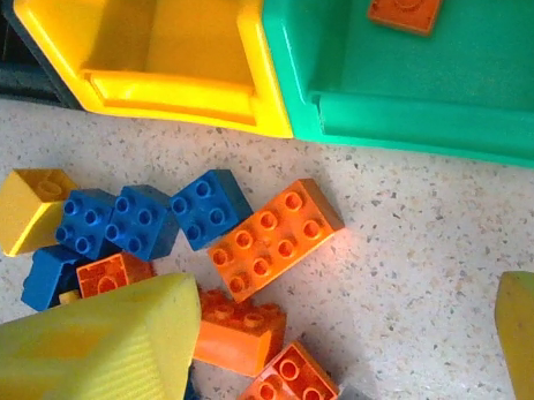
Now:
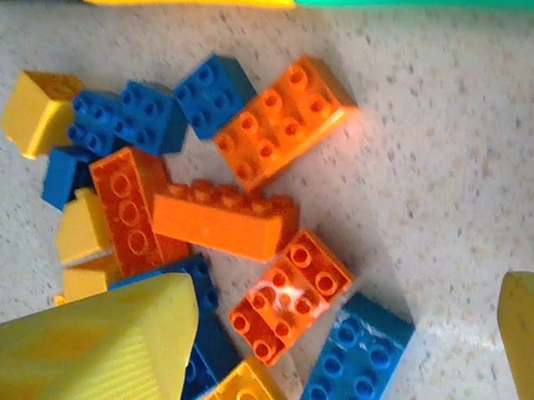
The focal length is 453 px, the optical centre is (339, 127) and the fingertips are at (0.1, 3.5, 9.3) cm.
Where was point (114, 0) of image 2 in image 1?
[118, 113]
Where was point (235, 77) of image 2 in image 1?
[230, 191]
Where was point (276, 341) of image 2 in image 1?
out of view
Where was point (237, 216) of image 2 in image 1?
[229, 330]
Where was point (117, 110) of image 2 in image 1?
[109, 214]
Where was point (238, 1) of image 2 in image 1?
[240, 128]
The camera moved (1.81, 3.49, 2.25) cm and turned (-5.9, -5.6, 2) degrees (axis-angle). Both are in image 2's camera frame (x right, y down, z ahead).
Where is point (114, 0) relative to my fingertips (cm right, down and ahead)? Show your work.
Match in image 1: (118, 113)
Lens distortion: small
Corrected for the turn = (118, 113) rotated by (5.9, 5.6, -2) degrees = (168, 74)
Disparity in y = 74 - 0 = 74 px
Pixels from centre = 74 - 127 = -53 px
Depth = (focal length * move down - pixels from centre * move ahead) / disparity = (453 * 3.49 - (-53) * 2.25) / 74 = (1580.97 - (-119.25)) / 74 = 1700.22 / 74 = 23.0 cm
Right of the camera = (x - centre x) * depth / focal length = (114 - 339) * 23.0 / 453 = -11.4 cm
Down from the camera = (y - centre y) * depth / focal length = (0 - 127) * 23.0 / 453 = -6.4 cm
From the fingertips = (right, down, depth) - fingertips = (-11.4, -6.4, 23.0) - (0.1, 3.5, 9.3) = (-11.5, -9.9, 13.7) cm
Between the fingers? no
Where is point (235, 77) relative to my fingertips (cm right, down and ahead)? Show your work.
Match in image 1: (230, 191)
Lens distortion: small
Corrected for the turn = (230, 191) rotated by (5.9, 5.6, -2) degrees = (278, 146)
Disparity in y = 146 - 77 = 69 px
Pixels from centre = 146 - 127 = 19 px
Depth = (focal length * move down - pixels from centre * move ahead) / disparity = (453 * 3.49 - 19 * 2.25) / 69 = (1580.97 - 42.75) / 69 = 1538.22 / 69 = 22.3 cm
Right of the camera = (x - centre x) * depth / focal length = (235 - 339) * 22.3 / 453 = -5.1 cm
Down from the camera = (y - centre y) * depth / focal length = (77 - 127) * 22.3 / 453 = -2.5 cm
From the fingertips = (right, down, depth) - fingertips = (-5.1, -2.5, 22.3) - (0.1, 3.5, 9.3) = (-5.2, -6.0, 13.0) cm
Between the fingers? no
